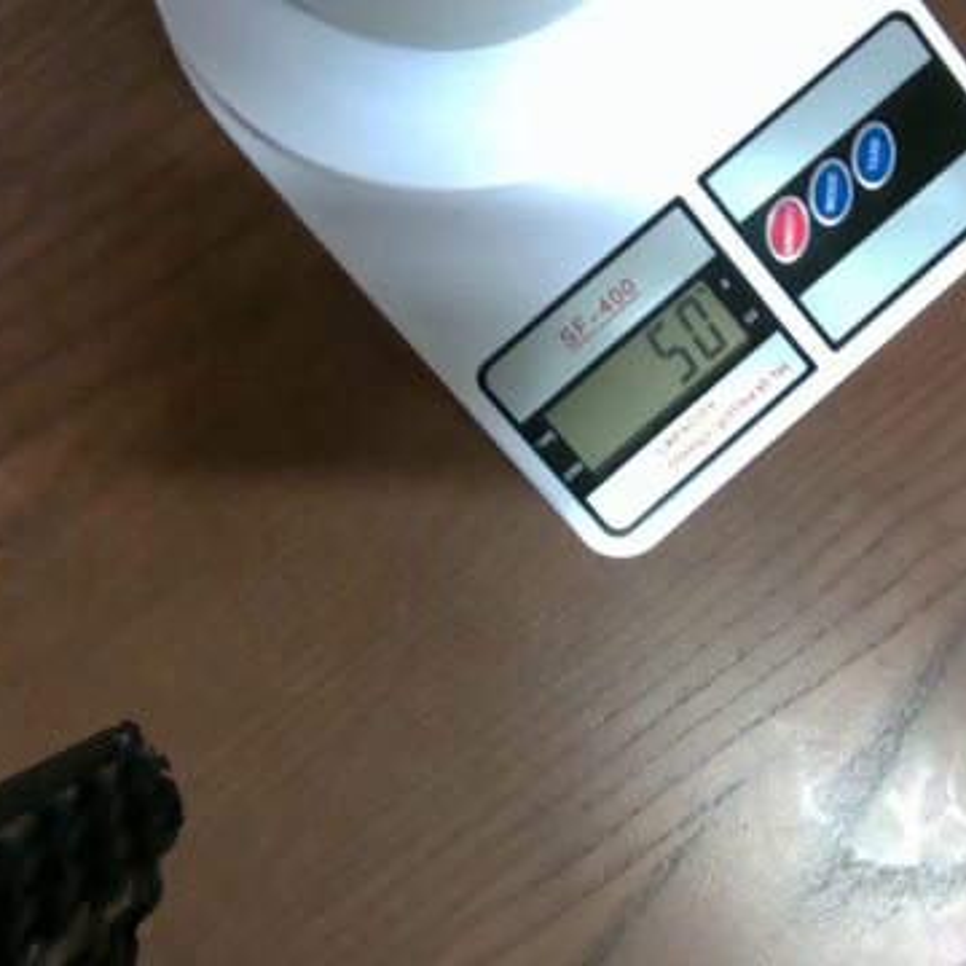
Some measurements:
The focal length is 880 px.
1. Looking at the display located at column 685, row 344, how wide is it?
1.9cm
